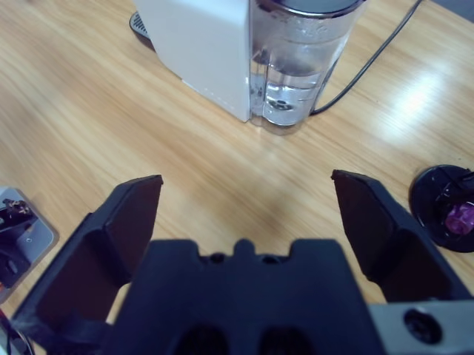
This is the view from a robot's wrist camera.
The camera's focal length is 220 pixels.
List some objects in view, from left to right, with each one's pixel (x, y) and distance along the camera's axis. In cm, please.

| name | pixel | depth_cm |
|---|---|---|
| white coffee machine | [266, 61] | 20.5 |
| black round holder | [438, 189] | 27.2 |

